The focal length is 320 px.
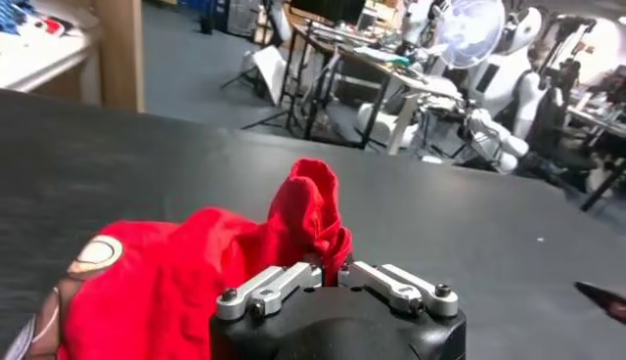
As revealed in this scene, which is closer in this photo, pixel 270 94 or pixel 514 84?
pixel 514 84

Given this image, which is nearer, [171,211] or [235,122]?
[171,211]

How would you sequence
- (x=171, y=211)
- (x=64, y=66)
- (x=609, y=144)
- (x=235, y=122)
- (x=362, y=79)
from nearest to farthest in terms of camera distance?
(x=171, y=211), (x=64, y=66), (x=235, y=122), (x=609, y=144), (x=362, y=79)

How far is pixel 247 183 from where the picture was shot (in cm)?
44.8

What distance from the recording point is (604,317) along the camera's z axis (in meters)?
0.410

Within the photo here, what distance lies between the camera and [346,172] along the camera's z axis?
55.5cm

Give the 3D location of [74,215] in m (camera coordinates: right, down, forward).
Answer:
(-0.238, 0.034, 0.317)

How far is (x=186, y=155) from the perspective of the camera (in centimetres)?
46.7

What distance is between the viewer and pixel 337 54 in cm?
207.5

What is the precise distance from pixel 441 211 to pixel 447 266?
13.6 cm

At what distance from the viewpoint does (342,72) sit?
13.033 ft

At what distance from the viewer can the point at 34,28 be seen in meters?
0.702

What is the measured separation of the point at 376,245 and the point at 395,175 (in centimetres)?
22.5

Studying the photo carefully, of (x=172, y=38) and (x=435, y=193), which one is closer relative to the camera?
(x=435, y=193)

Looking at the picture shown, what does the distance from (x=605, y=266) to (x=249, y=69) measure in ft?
11.203

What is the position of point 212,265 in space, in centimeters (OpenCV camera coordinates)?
(-8.0, 6.6, 25.3)

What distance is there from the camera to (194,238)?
10.41 inches

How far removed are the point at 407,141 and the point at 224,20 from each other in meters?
4.281

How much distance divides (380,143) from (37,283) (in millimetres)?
2814

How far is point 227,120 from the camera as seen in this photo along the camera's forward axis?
2544mm

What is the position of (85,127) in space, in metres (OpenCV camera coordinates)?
(-0.325, -0.076, 0.453)

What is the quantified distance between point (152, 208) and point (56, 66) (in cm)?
58.8

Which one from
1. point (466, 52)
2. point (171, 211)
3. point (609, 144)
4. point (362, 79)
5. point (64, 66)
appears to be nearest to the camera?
point (171, 211)
